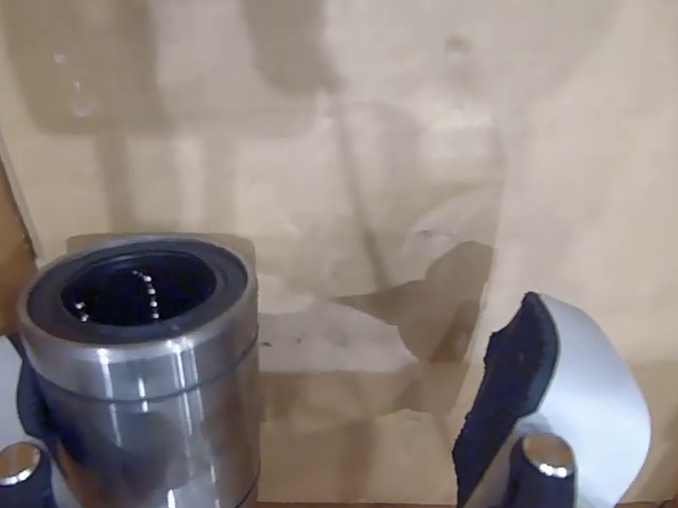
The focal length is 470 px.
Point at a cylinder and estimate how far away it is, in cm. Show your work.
Location: (144, 417)
Edge pixels: (46, 401), (258, 396)
Size in pixels = sqrt((258 - 46)^2 + (401 - 396)^2) = 212 px
True size: about 4.3 cm
Distance from the camera = focal length * true size / size in pixels = 470 * 4.3 / 212 = 9.5 cm
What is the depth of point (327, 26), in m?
0.09
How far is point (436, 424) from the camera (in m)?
0.16
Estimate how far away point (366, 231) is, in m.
0.12
